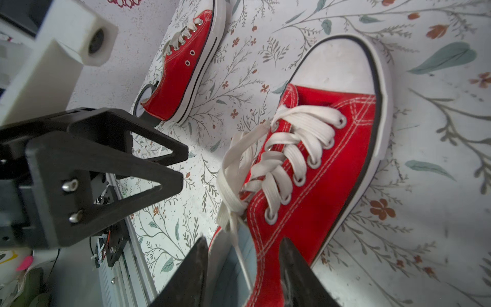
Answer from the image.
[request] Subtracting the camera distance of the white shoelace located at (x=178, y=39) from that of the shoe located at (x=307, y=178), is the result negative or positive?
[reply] negative
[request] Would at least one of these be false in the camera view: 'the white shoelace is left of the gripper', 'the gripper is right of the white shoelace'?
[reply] no
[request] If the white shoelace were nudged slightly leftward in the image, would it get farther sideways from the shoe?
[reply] yes
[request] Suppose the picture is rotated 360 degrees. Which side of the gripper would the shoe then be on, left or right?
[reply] right
